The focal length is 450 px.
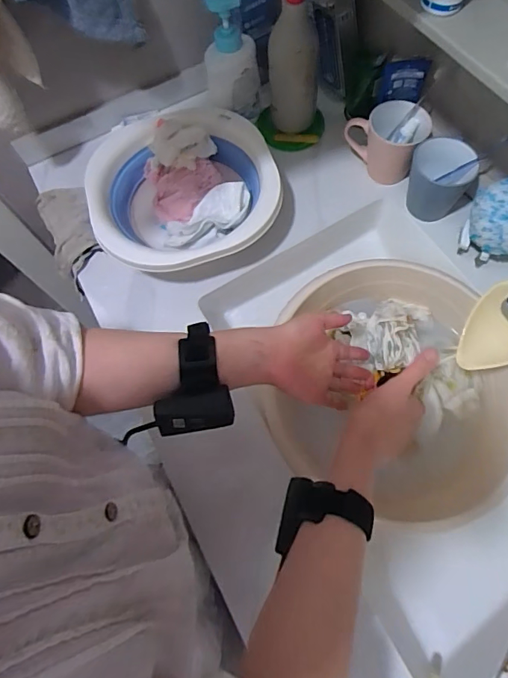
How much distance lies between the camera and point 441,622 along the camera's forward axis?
59.3 centimetres

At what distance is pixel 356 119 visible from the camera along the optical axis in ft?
2.065

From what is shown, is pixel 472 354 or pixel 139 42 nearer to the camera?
pixel 472 354

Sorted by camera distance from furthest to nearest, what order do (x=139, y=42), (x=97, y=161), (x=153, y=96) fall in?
(x=153, y=96), (x=97, y=161), (x=139, y=42)

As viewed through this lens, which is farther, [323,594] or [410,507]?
[410,507]

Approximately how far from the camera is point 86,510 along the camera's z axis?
1.197ft

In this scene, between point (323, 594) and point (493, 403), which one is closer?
point (323, 594)

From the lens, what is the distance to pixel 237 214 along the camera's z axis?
63.6 cm

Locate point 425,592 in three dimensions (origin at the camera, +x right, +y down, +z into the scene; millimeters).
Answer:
(223, 318, 624)

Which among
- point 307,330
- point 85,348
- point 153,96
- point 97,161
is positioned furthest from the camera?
point 153,96

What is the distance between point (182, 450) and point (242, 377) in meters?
0.250

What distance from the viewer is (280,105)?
2.275 ft

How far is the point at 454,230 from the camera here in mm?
687

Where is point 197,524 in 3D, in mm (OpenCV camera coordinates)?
(-69, 224, 610)

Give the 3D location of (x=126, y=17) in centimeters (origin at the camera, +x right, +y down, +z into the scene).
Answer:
(-17.9, -45.0, 57.0)

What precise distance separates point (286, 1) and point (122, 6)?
0.226 meters

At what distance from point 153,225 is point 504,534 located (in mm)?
670

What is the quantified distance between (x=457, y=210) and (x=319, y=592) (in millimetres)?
567

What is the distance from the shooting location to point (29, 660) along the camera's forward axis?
0.236 metres

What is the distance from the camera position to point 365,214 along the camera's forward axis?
2.294 ft

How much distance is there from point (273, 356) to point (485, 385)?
38.0 cm

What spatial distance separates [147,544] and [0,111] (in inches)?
22.47

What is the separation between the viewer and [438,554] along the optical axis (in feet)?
2.143
